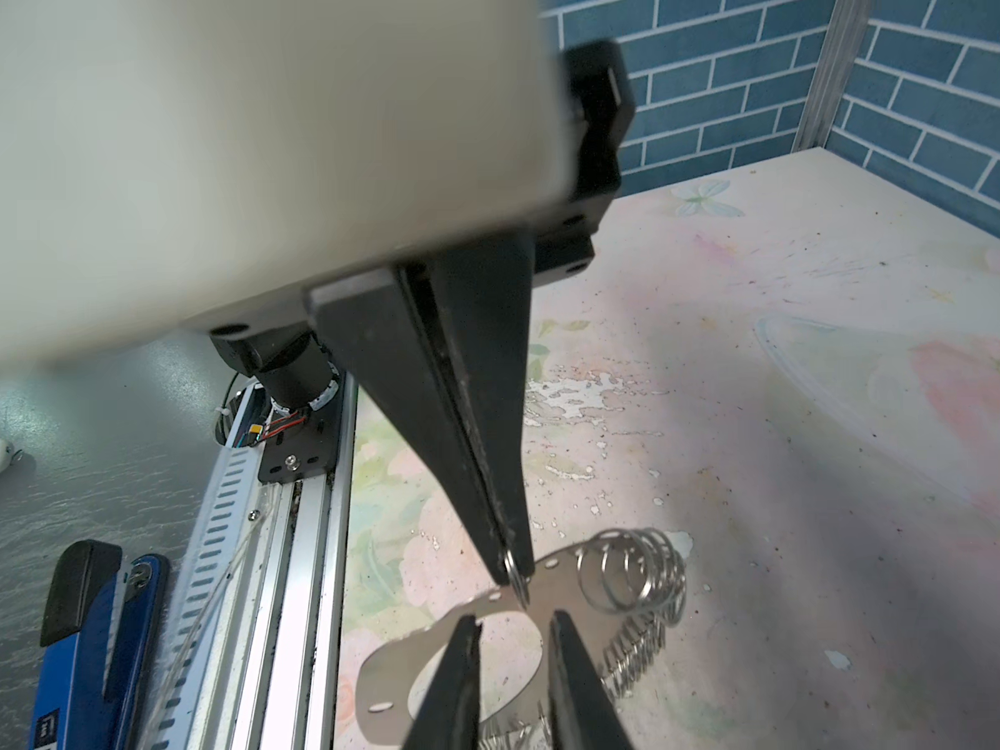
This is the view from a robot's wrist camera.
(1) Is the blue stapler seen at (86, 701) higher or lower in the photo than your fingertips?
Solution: lower
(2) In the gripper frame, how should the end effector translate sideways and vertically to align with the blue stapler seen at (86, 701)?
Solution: 264 millimetres left, 193 millimetres down
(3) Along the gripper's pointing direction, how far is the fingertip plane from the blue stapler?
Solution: about 90 millimetres
